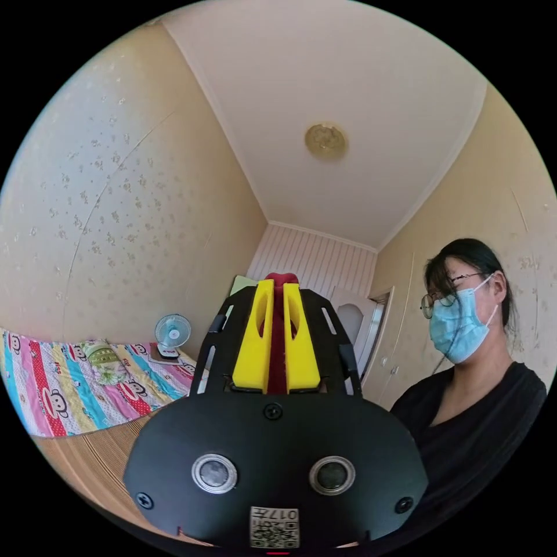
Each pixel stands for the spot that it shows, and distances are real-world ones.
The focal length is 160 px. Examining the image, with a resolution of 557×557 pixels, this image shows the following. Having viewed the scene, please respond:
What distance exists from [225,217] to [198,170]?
0.863 metres

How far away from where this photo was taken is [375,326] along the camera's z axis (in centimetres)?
266.7

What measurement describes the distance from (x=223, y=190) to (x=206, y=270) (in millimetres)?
1192

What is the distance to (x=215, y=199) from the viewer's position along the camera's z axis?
6.483 feet

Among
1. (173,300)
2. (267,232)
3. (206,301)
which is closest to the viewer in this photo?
(173,300)

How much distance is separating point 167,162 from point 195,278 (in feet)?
4.858

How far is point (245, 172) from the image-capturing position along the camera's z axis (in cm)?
232.2

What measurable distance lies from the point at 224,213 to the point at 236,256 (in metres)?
0.875

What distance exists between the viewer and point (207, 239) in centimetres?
209.5

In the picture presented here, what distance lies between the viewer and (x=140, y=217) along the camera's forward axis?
43.09 inches

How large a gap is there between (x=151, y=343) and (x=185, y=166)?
2.072 metres

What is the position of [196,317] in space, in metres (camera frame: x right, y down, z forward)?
(-1.312, 0.522, 2.319)

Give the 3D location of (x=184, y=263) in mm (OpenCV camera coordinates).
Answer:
(-1205, -254, 1828)

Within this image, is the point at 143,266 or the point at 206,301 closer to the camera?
the point at 143,266

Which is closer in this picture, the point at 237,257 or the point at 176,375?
the point at 176,375

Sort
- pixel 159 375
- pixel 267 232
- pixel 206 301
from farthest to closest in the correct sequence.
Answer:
1. pixel 267 232
2. pixel 206 301
3. pixel 159 375

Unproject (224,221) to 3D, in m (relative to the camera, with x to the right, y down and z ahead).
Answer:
(-0.875, -0.941, 2.316)

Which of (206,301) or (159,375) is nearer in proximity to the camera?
(159,375)

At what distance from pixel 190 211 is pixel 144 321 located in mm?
1365

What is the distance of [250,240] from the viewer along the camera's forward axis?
3.232 meters

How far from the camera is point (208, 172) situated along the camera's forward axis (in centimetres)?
166.0

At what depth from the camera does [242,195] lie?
8.206 ft

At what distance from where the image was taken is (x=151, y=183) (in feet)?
3.454
